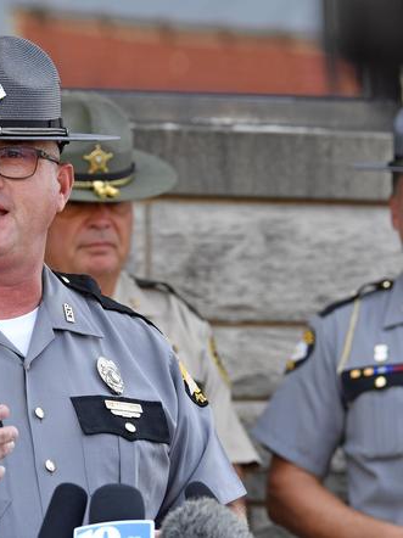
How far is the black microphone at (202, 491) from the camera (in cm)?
571.5
